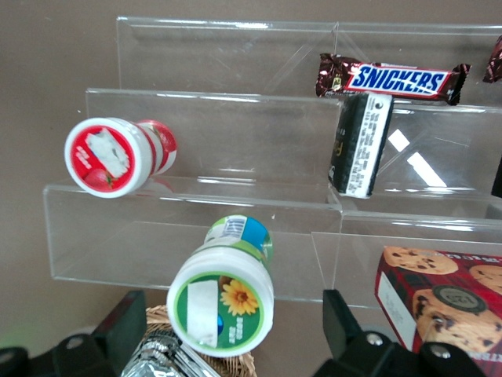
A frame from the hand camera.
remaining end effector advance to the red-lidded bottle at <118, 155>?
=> 5.4 centimetres more.
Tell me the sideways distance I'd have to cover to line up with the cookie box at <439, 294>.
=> 11.1 centimetres right, approximately.
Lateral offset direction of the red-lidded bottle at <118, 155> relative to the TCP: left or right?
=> I'm going with left.
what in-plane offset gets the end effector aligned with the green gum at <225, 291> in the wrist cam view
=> 0.4 centimetres left and 0.4 centimetres up to line up with the green gum at <225, 291>.
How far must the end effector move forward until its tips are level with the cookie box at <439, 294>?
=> The cookie box at <439, 294> is 0.9 centimetres ahead.
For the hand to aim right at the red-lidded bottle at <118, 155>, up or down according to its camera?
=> Up, as the camera sees it.
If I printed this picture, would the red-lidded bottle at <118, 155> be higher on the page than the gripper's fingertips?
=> Yes.
